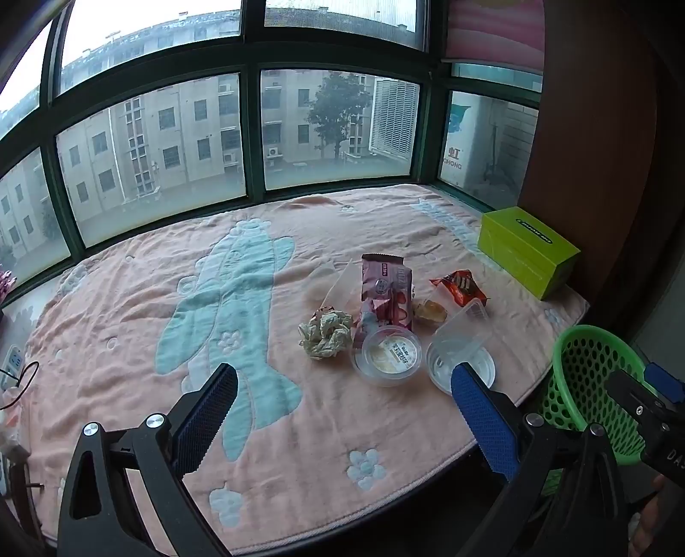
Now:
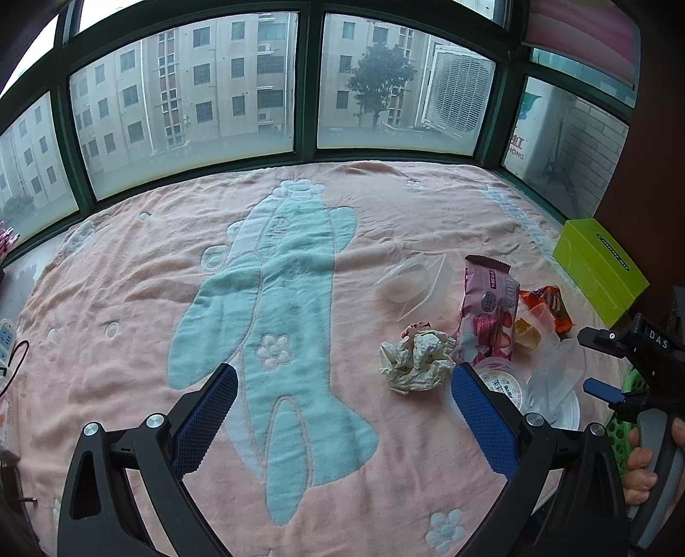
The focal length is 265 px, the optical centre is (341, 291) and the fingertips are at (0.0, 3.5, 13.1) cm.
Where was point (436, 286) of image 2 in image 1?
[340, 282]
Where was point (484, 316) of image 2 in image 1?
[379, 297]
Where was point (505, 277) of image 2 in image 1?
[397, 266]
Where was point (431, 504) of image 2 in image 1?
[348, 443]
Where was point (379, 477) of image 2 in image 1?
[303, 421]
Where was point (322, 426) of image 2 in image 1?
[261, 386]
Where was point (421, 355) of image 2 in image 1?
[323, 326]
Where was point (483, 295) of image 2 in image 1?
[376, 282]
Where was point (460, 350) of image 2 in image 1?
[362, 325]
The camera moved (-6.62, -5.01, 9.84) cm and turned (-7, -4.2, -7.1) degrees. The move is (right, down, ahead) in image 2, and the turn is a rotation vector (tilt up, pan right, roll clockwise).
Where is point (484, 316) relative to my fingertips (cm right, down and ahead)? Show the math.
Match in image 1: (379, 297)
Lens distortion: too large to triangulate
Depth ≈ 23.4 cm
Right of the camera ≈ 14.2 cm
Down from the camera ≈ 2.4 cm
Offset = (right, down, depth) − fingertips = (14.2, 2.4, 23.4) − (0.0, 3.5, 13.1) = (14.2, -1.1, 10.3) cm
Between the fingers? no
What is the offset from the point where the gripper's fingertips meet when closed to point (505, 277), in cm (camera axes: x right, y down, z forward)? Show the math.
Match in image 1: (397, 266)
Lens distortion: too large to triangulate
Depth ≈ 24.1 cm
Right of the camera ≈ 17.3 cm
Down from the camera ≈ -1.5 cm
Offset = (right, down, depth) − fingertips = (17.3, -1.5, 24.1) − (0.0, 3.5, 13.1) = (17.3, -5.0, 11.0) cm
Between the fingers? no
